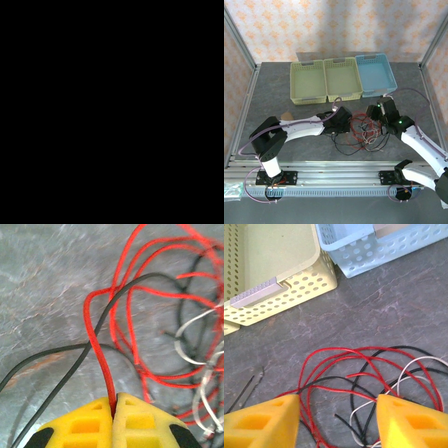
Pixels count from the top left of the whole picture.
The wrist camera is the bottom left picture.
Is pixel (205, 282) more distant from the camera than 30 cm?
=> nope
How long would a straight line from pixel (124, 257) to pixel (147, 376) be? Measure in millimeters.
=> It's about 101 mm.
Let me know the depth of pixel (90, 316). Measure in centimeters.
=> The depth is 14.0 cm.
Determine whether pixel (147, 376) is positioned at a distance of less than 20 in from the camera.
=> yep
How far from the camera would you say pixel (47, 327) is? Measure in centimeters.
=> Roughly 12.9 cm from the viewpoint.
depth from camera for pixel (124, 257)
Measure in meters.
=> Roughly 0.148 m.
